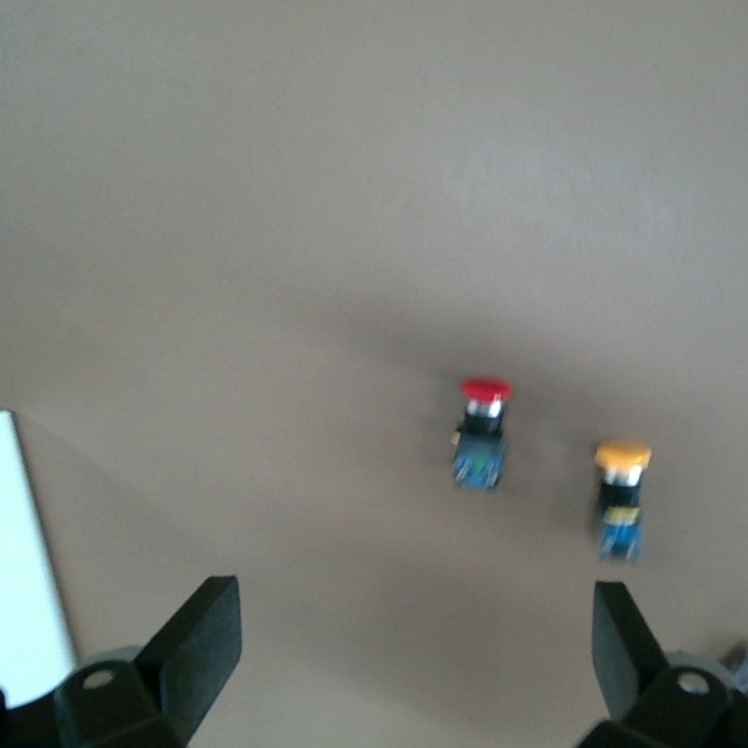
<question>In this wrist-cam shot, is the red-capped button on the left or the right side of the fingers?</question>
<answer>right</answer>
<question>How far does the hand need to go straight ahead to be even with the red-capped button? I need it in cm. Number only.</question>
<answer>27.6</answer>
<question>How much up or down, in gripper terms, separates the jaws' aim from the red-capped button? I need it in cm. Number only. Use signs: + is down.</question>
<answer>-1.8</answer>
